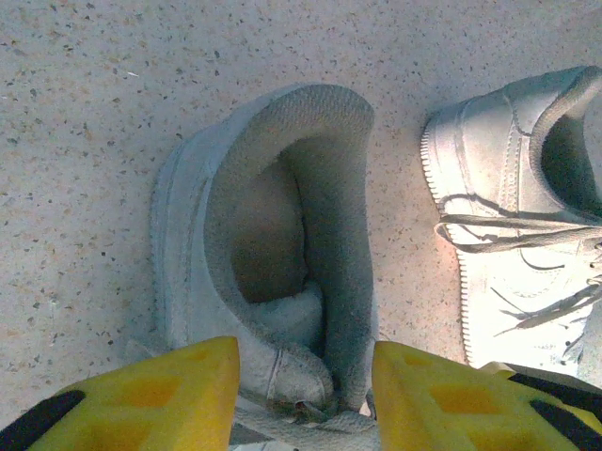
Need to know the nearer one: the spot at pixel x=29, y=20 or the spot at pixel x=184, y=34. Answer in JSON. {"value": "spot at pixel x=29, y=20"}
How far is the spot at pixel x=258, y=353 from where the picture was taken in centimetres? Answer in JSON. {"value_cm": 12.3}
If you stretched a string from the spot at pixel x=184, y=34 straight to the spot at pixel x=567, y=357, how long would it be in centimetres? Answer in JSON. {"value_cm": 32.1}
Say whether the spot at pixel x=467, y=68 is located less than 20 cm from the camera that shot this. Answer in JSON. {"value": false}
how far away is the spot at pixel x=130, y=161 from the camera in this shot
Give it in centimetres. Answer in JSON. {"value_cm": 19.5}
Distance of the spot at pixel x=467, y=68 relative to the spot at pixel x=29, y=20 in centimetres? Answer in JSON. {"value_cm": 32.9}
